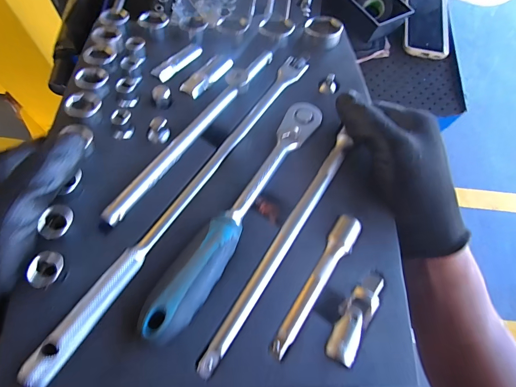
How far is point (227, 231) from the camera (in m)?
0.23
